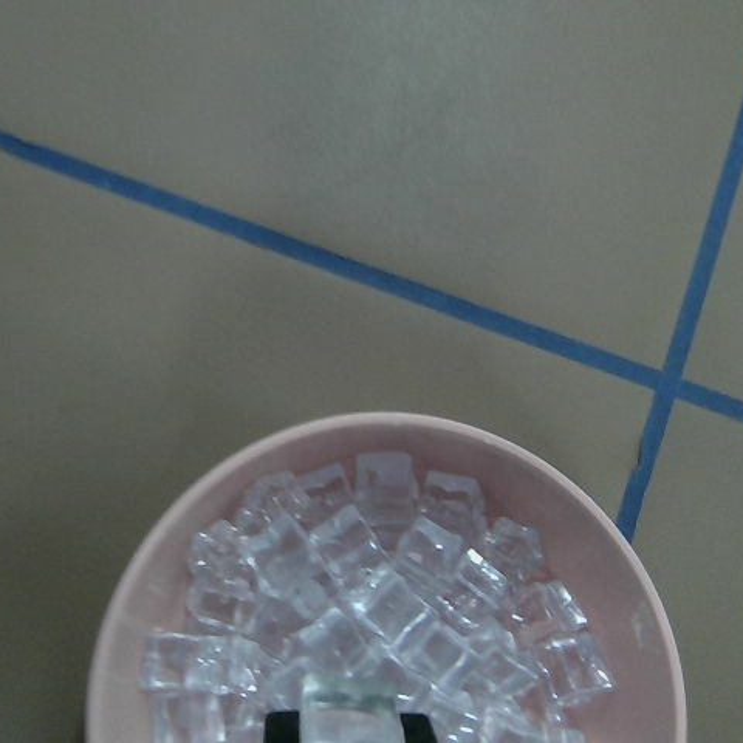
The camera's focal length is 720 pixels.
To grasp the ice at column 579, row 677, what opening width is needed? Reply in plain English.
The real width of the ice at column 579, row 677 is roughly 2.4 centimeters.
